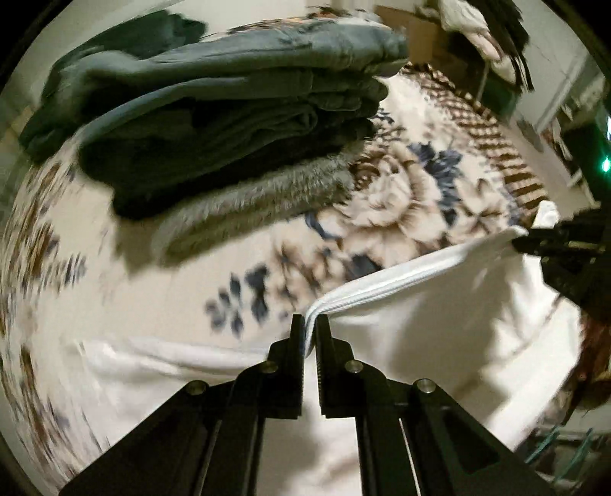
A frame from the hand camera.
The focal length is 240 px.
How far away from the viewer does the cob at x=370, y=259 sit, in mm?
No cob in view, so I can't say.
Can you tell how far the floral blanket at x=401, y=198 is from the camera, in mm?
316 mm
